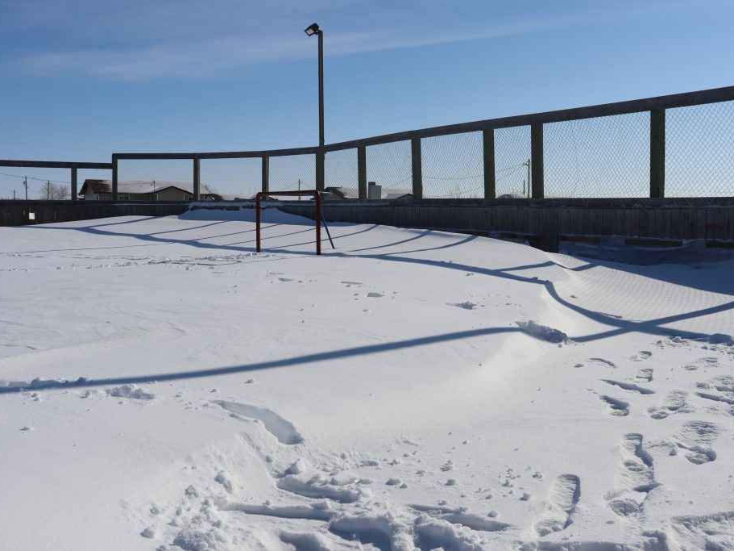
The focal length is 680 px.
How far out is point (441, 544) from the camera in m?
2.45

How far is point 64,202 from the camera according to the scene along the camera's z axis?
54.5ft

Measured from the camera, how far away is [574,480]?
3.01m

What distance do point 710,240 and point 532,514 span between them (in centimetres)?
730

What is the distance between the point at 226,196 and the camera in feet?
53.0

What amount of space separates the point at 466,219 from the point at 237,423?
8.98m

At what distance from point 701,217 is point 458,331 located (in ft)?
16.7

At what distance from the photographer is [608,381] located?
183 inches

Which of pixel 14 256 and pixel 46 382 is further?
pixel 14 256

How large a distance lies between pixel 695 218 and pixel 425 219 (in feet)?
15.9

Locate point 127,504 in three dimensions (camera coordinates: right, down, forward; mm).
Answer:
(-867, 829, 2467)

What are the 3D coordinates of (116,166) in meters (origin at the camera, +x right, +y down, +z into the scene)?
(-6.10, -2.65, 16.58)

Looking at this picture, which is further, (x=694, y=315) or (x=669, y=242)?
(x=669, y=242)

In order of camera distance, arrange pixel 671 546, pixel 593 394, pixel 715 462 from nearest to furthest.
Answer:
pixel 671 546 → pixel 715 462 → pixel 593 394

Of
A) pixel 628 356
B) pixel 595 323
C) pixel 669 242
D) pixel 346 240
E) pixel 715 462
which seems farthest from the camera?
pixel 346 240

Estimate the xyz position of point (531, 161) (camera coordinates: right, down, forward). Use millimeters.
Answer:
(2572, -1778, 10753)

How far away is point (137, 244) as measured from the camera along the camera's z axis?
11868 millimetres

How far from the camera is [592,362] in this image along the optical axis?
514 centimetres

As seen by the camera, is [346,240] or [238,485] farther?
[346,240]

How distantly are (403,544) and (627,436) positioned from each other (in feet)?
5.48

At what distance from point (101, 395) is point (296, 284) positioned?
372 centimetres

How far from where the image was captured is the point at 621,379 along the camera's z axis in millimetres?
4696

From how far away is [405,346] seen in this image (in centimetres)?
489
